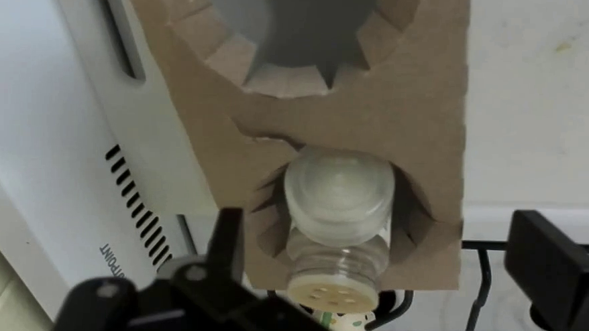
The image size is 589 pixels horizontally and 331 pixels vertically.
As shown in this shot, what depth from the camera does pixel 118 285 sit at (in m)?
0.107

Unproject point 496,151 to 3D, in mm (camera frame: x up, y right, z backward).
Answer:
(8, 113, -281)

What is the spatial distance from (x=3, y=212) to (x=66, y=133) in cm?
5.6

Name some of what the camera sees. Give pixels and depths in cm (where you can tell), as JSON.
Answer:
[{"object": "clear round lid", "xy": [341, 190]}, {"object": "clear bottle", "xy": [337, 267]}, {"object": "brown cardboard box", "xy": [398, 113], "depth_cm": 17.7}]

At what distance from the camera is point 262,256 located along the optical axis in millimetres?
236

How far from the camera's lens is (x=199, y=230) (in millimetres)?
399

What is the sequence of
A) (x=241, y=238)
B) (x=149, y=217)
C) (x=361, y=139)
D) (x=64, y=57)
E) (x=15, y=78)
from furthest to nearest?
(x=149, y=217)
(x=64, y=57)
(x=15, y=78)
(x=361, y=139)
(x=241, y=238)

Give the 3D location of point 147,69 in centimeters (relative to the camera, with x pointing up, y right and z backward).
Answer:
(5.4, -8.2, -27.4)

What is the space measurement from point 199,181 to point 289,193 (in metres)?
0.137

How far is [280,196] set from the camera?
22.1cm

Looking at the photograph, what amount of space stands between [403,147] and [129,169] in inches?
8.16

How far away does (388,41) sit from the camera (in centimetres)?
16.0

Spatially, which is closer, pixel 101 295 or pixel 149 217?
pixel 101 295

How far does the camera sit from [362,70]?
169 mm

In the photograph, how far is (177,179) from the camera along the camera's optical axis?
328 millimetres

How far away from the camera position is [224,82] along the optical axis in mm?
175

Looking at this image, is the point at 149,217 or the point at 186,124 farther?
the point at 149,217

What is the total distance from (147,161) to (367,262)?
17.7 centimetres
